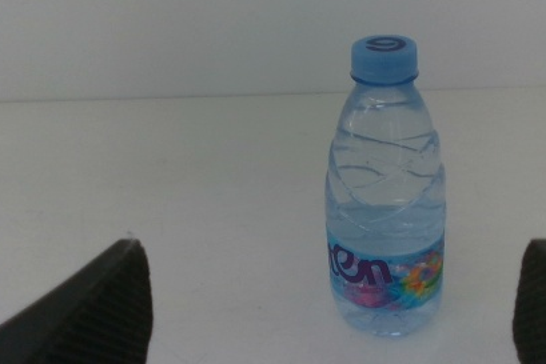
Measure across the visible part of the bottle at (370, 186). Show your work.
Real size ~ 6.0 cm
Opposite edges: (326, 186), (443, 186)
Size in the image = 443 - 326 = 117 px
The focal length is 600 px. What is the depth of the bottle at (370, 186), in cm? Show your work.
Distance = focal length * real size / size in the image = 600 * 6.0 / 117 = 30.8 cm
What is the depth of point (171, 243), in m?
0.423
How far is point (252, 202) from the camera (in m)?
0.464
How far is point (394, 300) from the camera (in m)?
0.318
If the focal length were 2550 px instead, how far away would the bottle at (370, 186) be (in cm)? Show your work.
Distance = focal length * real size / size in the image = 2550 * 6.0 / 117 = 130.8 cm
